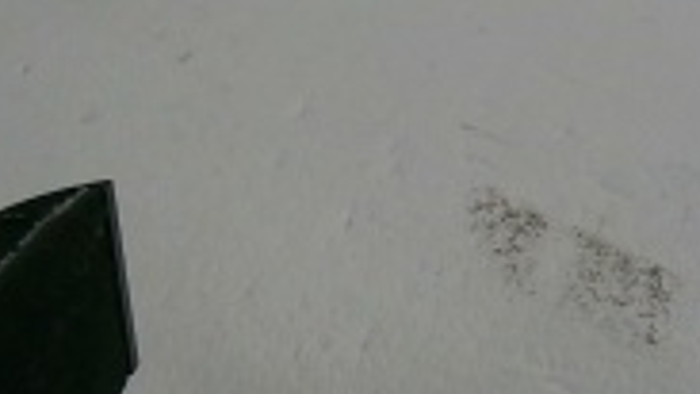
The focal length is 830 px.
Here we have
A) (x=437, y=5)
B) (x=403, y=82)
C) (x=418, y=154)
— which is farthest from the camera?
(x=437, y=5)

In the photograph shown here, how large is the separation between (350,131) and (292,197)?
0.026 meters

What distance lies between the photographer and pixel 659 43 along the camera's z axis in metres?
0.230

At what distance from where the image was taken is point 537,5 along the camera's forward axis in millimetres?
247

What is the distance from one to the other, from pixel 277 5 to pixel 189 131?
5.9cm

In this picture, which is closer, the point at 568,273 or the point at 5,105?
the point at 568,273

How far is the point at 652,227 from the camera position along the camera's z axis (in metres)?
0.184

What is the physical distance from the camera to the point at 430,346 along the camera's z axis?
167mm

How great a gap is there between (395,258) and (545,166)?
0.046 metres

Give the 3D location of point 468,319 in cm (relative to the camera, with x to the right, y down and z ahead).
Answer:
(2.5, 2.5, 17.1)

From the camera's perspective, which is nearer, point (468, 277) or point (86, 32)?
point (468, 277)

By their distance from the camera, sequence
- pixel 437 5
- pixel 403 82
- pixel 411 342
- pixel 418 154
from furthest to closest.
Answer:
pixel 437 5 → pixel 403 82 → pixel 418 154 → pixel 411 342

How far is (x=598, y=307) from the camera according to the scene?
0.170 metres

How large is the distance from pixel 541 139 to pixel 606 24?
55mm

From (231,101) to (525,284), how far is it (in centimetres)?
9.6

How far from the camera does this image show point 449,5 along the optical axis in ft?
0.820

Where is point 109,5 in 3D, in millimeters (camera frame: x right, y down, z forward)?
(-73, -59, 261)

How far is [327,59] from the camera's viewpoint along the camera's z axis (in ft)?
0.771

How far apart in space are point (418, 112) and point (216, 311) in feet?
0.248

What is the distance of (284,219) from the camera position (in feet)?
0.637

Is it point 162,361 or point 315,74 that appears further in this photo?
point 315,74

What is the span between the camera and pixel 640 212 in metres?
0.187

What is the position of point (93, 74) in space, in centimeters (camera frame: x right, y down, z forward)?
(-7.0, -3.4, 23.7)
